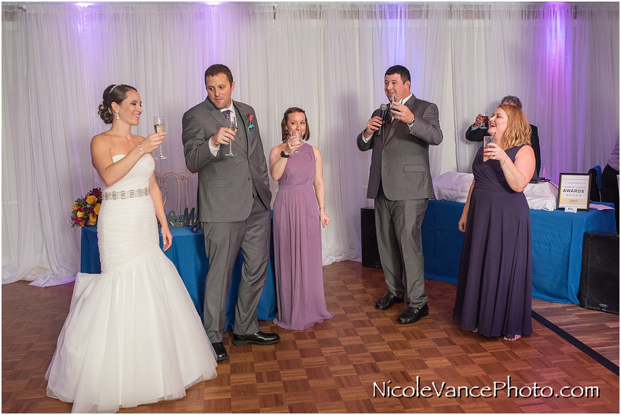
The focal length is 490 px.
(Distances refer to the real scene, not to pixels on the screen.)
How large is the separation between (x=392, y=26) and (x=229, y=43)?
6.22 ft

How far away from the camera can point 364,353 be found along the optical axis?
311 cm

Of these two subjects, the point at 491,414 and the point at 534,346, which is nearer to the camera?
the point at 491,414

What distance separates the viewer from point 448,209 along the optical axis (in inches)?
181

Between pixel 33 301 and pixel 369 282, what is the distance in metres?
3.10

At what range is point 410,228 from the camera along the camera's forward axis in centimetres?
368

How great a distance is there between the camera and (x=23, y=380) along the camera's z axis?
2834 mm

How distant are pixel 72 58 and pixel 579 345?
528 centimetres

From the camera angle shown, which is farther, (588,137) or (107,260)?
(588,137)

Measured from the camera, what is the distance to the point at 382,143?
3.76 m

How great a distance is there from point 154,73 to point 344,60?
83.2 inches

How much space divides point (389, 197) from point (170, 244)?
5.33 ft

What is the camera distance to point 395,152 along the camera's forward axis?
3670 millimetres

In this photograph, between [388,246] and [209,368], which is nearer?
[209,368]

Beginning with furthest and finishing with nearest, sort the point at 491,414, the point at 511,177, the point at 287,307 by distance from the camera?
the point at 287,307 > the point at 511,177 > the point at 491,414

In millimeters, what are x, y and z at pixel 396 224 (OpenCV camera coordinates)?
(663, 134, 3738)

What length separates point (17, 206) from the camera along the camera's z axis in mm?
5375

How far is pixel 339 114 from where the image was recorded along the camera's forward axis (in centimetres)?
567

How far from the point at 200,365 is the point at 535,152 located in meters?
4.20

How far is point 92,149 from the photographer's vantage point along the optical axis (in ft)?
8.77

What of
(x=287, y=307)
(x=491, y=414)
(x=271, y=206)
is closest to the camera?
(x=491, y=414)

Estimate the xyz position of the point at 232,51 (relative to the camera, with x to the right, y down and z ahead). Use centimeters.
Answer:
(-86, -173, 537)

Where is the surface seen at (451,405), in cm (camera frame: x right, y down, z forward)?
(72, 101, 247)
